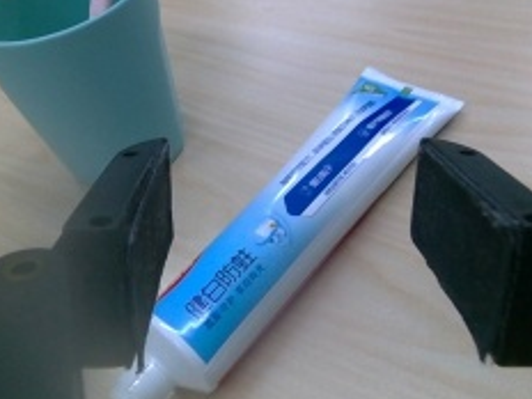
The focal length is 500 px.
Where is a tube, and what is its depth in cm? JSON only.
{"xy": [218, 306], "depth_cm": 17.4}
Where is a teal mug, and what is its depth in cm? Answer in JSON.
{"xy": [79, 69], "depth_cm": 20.4}
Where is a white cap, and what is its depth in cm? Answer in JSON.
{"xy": [143, 390], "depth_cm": 16.8}
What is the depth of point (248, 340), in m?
0.179
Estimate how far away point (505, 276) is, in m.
0.068
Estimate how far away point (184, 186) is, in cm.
26.1
